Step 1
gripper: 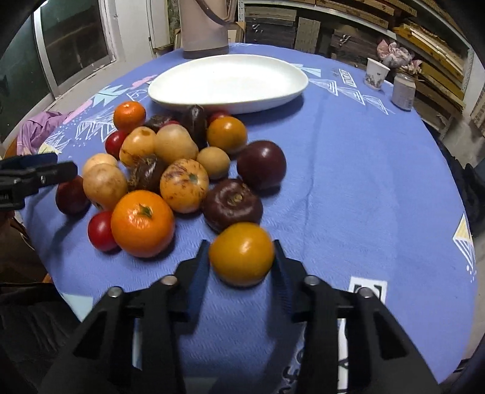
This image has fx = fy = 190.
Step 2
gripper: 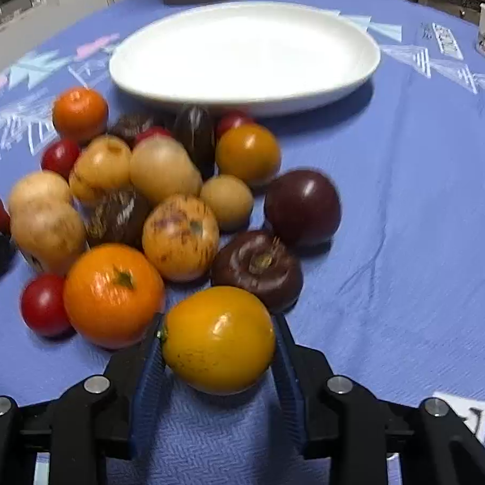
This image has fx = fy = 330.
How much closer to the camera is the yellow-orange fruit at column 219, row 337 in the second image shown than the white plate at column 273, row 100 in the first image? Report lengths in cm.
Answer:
9.5 centimeters
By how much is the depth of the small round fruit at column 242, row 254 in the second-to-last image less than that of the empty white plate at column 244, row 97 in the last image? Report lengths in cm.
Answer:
10.4 centimeters
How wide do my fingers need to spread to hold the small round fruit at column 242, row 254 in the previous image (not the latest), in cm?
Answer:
3.6 centimeters
